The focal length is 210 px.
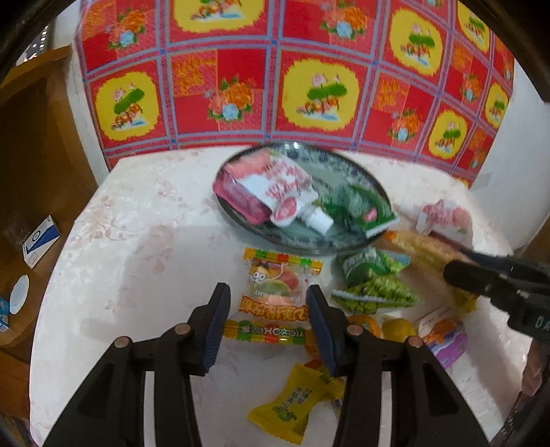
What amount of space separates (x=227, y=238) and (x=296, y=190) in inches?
2.69

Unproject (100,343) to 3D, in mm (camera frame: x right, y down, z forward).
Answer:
(-118, 77, 99)

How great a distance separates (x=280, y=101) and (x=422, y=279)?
278 mm

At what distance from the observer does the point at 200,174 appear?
0.23 m

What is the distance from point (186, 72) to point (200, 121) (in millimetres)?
82

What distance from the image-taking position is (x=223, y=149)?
0.27 metres

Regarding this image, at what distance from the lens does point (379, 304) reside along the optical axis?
112 millimetres

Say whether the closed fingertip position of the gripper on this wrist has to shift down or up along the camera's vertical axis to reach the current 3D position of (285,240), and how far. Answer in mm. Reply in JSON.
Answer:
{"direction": "up", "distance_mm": 30}

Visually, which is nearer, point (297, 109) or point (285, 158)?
point (285, 158)

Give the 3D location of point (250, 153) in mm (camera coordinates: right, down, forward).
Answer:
(-18, -93, 233)

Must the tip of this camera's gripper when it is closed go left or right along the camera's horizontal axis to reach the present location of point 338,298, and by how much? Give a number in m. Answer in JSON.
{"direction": "right", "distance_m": 0.046}

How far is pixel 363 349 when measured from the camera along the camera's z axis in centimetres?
6.4

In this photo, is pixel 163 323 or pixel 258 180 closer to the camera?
pixel 163 323

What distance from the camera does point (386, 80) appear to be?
0.715ft

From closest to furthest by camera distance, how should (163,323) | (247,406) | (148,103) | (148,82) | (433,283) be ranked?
1. (247,406)
2. (163,323)
3. (433,283)
4. (148,82)
5. (148,103)

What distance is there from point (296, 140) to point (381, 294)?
0.870ft

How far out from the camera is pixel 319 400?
0.08 meters

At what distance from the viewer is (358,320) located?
0.12m

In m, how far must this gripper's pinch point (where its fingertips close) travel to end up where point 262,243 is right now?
0.04

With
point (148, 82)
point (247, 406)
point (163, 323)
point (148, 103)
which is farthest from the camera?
point (148, 103)

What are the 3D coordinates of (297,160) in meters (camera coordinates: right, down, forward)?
(0.038, -0.091, 0.249)

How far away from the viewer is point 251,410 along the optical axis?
0.09m

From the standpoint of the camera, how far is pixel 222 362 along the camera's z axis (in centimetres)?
10.7

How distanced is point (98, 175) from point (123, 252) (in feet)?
0.93

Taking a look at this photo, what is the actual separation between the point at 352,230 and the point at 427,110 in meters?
0.31

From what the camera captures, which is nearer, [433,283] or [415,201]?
[433,283]

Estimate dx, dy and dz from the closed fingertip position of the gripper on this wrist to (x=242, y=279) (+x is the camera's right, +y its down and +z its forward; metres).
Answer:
(-0.017, -0.003, 0.015)
